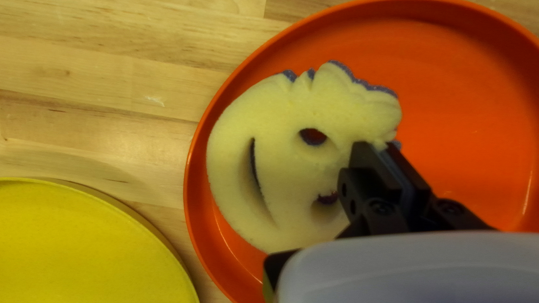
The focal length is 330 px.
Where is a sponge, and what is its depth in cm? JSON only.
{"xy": [276, 156], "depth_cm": 16.1}
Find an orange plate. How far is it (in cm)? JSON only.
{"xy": [470, 106], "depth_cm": 21.1}
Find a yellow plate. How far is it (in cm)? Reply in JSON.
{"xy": [51, 257], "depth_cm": 27.4}
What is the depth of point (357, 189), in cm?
12.9
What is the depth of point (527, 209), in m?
0.232
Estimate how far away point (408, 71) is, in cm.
20.5
